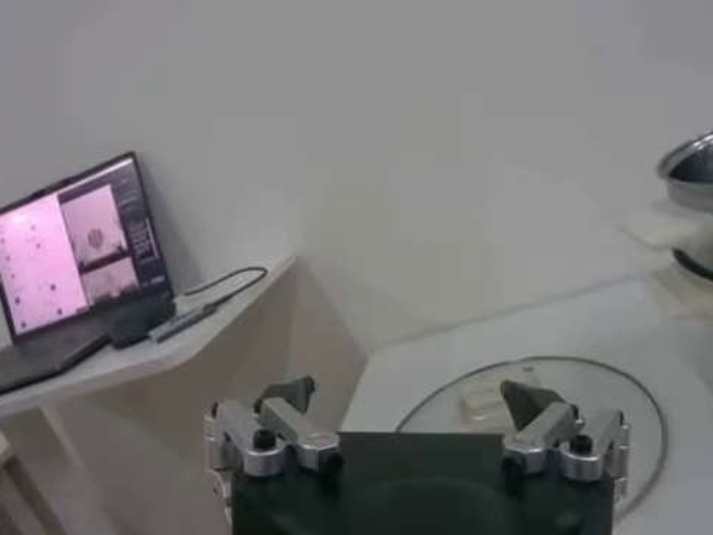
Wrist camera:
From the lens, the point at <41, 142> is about 92 centimeters away.
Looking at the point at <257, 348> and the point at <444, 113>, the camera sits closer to the point at <444, 113>.
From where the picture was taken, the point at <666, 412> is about 43 centimeters away.
